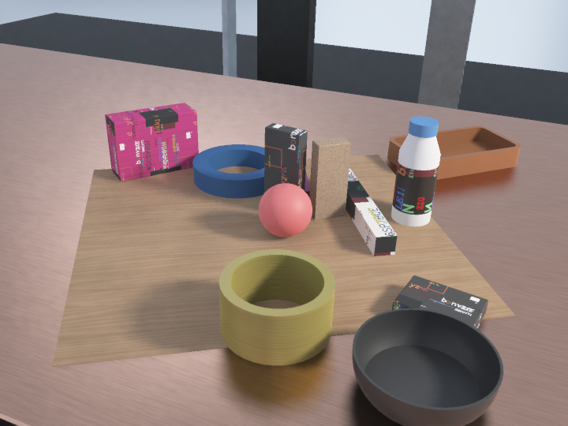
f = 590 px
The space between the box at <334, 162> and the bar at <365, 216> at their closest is 0.5 centimeters.
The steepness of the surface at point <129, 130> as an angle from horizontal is 90°.
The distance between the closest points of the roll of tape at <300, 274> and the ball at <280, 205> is 8.2 centimeters.
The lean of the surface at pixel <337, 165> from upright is 0°.
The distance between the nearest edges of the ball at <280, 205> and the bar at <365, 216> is 5.3 centimeters.
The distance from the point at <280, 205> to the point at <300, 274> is 10.5 centimeters.
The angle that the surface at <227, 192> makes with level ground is 90°.
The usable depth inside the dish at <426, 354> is 2.9 centimeters.
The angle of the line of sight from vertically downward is 62°.
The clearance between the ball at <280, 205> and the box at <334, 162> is 1.7 centimeters.
